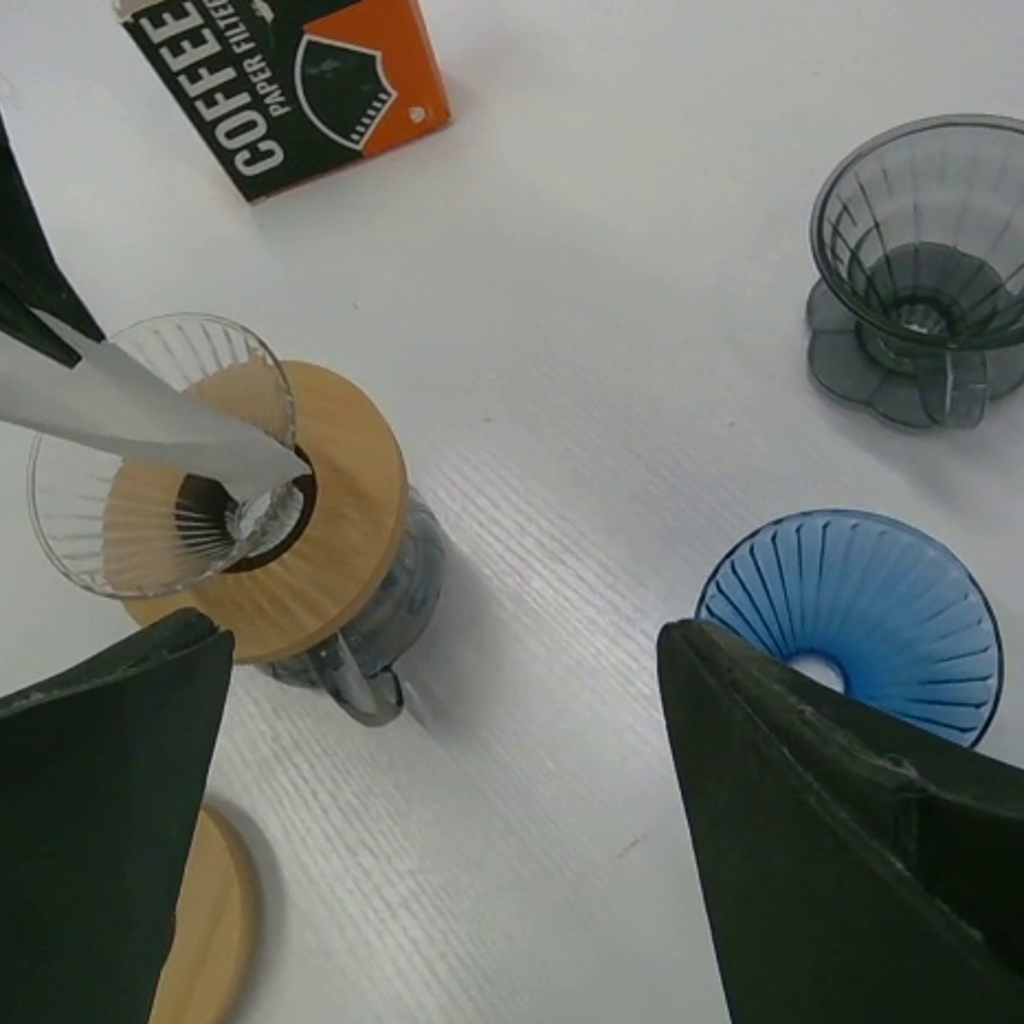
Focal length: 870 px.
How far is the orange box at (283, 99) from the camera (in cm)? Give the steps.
True size ≈ 14.4 cm
Edge pixels: (179, 99), (444, 99)
Size in the image = 444 − 179 = 265 px
Distance from the camera = focal length × true size / size in the image = 870 × 14.4 / 265 = 47.3 cm
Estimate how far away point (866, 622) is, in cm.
32.1
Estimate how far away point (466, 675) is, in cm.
38.7
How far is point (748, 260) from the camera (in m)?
0.426
